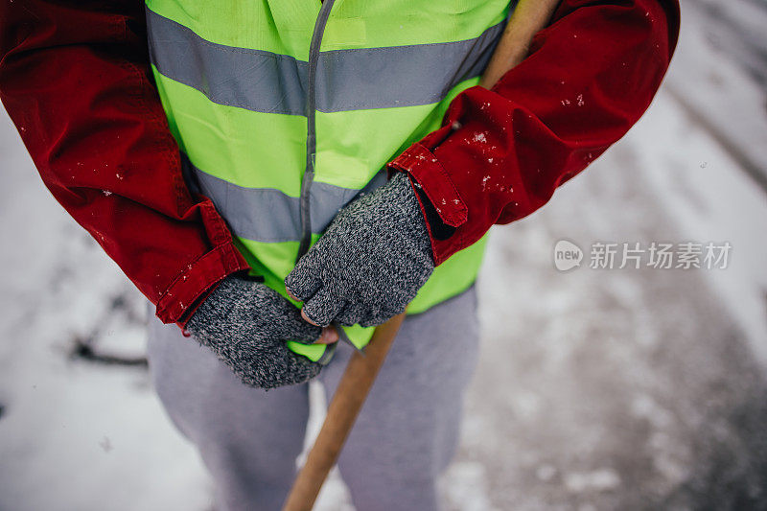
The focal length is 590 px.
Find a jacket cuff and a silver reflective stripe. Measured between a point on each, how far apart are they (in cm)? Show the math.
Jacket cuff: pixel (434, 195), depth: about 53.4 cm
Silver reflective stripe: pixel (334, 72), depth: about 53.6 cm
Difference in the image plane: about 14.3 cm
Depth difference = 53.6 - 53.4 = 0.2 cm
Distance = sqrt(difference in the image plane^2 + depth difference^2) = sqrt(14.3^2 + 0.2^2) = 14.3 cm
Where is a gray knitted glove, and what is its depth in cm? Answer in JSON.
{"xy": [367, 260], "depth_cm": 54.6}
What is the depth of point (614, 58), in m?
0.532
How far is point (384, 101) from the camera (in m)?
0.553
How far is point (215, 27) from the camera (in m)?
0.532
